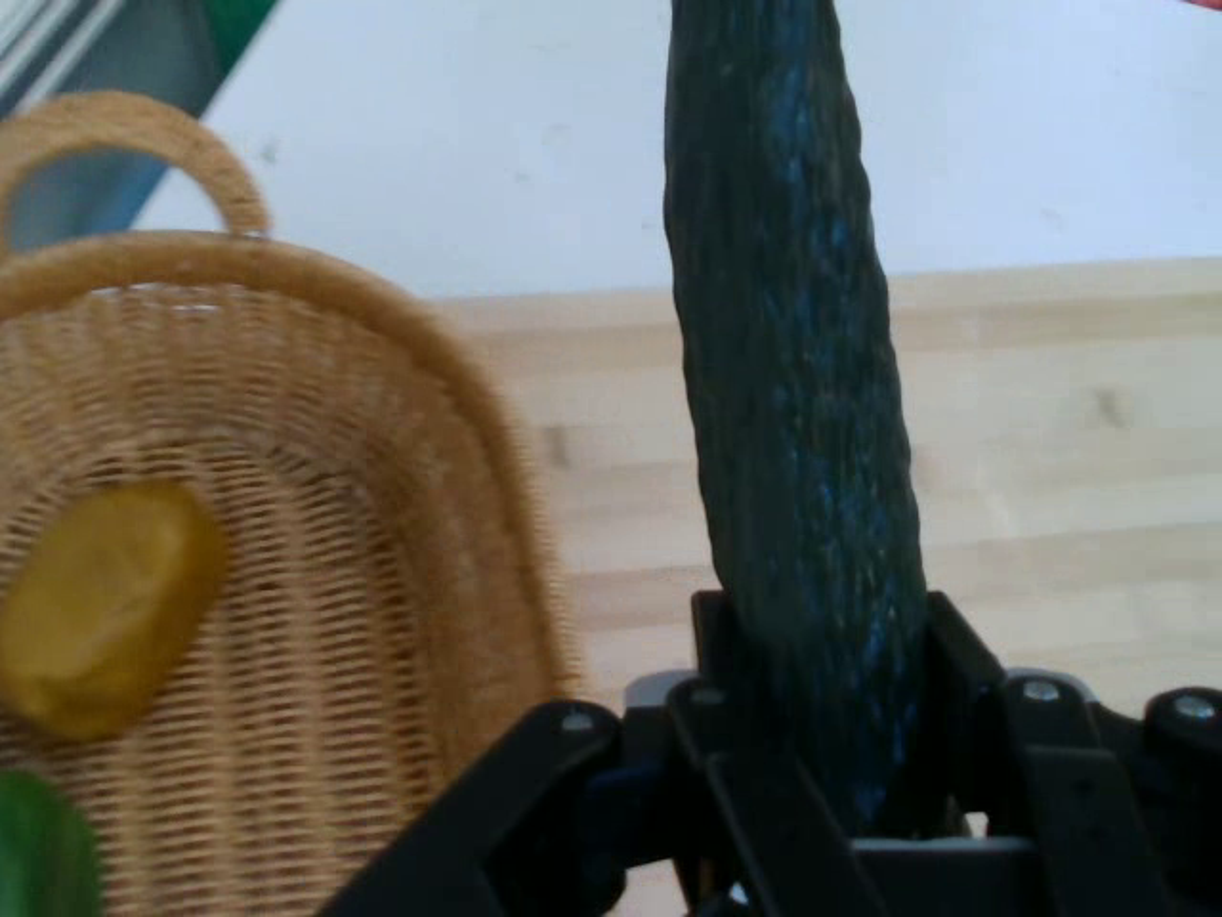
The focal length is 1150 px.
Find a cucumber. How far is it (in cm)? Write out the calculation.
Location: (793, 383)
Endpoints: (694, 424), (900, 395)
Size in pixels = √((900 - 694)² + (424 - 395)²) = 208 px
Actual size ≈ 2.8 cm
Depth = focal length × actual size / size in pixels = 1150 × 2.8 / 208 = 15.5 cm
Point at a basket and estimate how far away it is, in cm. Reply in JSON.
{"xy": [289, 633], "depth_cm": 42.5}
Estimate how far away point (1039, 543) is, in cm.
47.7
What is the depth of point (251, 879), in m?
0.38
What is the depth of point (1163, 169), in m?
0.58
